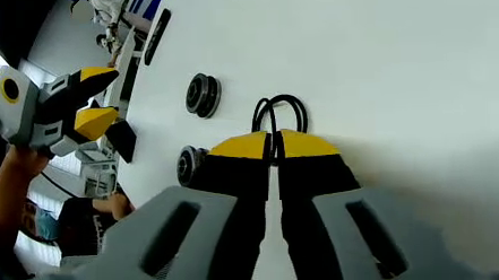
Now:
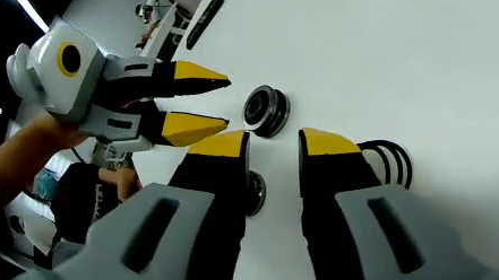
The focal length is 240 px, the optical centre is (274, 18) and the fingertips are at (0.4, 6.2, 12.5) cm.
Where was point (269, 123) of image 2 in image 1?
[205, 103]
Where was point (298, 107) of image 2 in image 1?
[226, 87]
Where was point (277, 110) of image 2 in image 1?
[209, 91]
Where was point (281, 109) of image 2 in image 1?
[212, 90]
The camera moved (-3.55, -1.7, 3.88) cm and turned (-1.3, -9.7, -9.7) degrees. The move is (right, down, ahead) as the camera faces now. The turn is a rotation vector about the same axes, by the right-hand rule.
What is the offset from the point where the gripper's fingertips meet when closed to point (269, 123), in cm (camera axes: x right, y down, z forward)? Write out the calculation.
Match in image 1: (205, 103)
Lens distortion: small
Without the rotation = (205, 103) rotated by (1.3, 9.7, 9.7) degrees = (235, 85)
Disparity in y = 85 - 123 = -38 px
Pixels from centre = 85 - 18 = 67 px
Depth = (focal length * move down - pixels from centre * move ahead) / disparity = (240 * (-1.7) - 67 * 3.88) / (-38) = (-408 - 259.96) / (-38) = -667.96 / (-38) = 17.6 cm
Right of the camera ≈ -0.3 cm
Down from the camera ≈ 8.3 cm
Offset = (right, down, depth) - fingertips = (-0.3, 8.3, 17.6) - (0.4, 6.2, 12.5) = (-0.7, 2.1, 5.1) cm
Between the fingers? no
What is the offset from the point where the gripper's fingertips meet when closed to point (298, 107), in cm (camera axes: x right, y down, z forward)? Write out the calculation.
Match in image 1: (226, 87)
Lens distortion: too large to triangulate
Depth by eye ≈ 17.9 cm
Right of the camera ≈ 1.9 cm
Down from the camera ≈ 7.0 cm
Offset = (right, down, depth) - fingertips = (1.9, 7.0, 17.9) - (0.4, 6.2, 12.5) = (1.5, 0.8, 5.4) cm
Between the fingers? no
